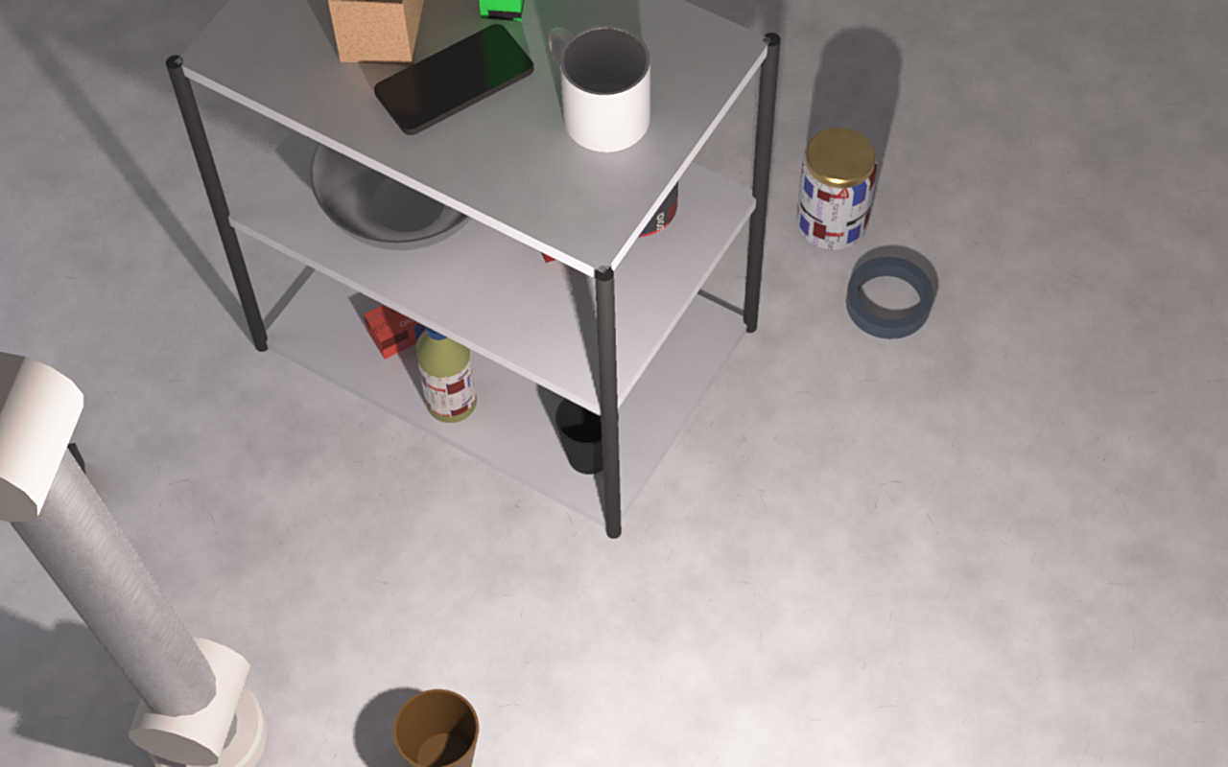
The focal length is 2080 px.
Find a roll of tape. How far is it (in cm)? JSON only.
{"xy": [892, 270], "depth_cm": 245.3}
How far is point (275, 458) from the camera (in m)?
2.353
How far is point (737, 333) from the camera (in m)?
2.409
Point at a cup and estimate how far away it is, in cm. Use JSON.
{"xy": [580, 436], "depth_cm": 233.4}
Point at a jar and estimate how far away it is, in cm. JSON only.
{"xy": [836, 188], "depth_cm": 237.9}
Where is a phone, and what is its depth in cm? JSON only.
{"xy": [453, 79], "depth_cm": 195.6}
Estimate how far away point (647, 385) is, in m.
2.375
